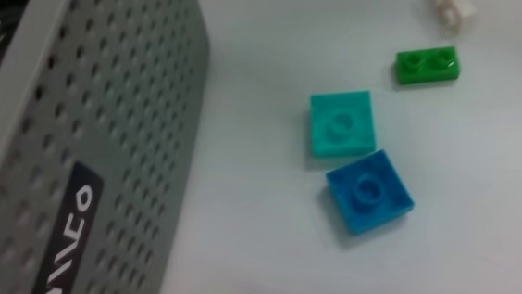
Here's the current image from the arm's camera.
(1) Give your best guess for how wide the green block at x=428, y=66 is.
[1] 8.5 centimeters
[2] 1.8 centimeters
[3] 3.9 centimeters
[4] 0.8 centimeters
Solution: [2]
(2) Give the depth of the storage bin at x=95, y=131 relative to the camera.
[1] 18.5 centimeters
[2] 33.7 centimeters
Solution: [1]
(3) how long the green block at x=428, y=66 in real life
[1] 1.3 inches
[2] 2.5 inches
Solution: [1]
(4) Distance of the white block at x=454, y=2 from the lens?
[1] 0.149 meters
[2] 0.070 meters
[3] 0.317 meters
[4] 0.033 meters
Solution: [3]
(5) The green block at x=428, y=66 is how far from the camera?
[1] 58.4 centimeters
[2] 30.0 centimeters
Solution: [2]
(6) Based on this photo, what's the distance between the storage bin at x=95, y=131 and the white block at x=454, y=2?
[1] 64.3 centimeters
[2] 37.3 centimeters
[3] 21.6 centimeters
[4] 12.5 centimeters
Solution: [3]
